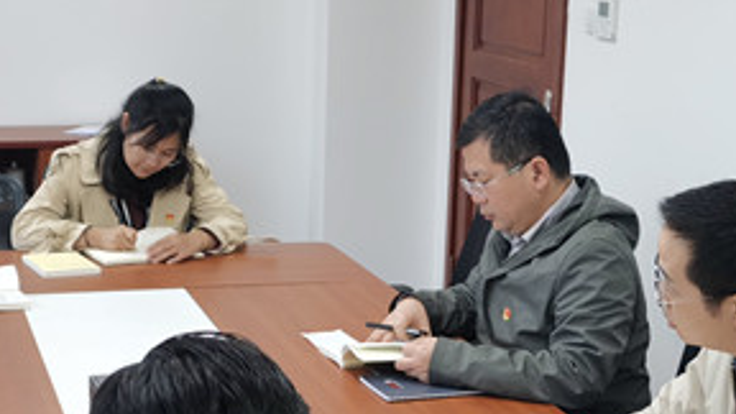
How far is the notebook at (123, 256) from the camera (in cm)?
423.7
